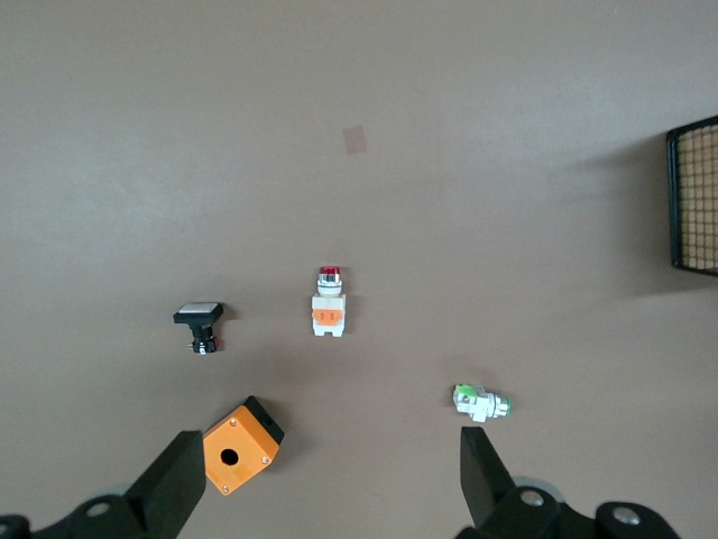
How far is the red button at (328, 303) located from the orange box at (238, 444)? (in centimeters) Around 19.5 cm
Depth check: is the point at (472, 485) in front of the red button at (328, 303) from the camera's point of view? Yes
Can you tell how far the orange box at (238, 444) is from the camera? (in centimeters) Around 50.7 cm
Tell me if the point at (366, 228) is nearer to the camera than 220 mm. No
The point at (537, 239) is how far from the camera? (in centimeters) Around 51.2 cm
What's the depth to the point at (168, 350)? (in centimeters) Around 56.3 cm
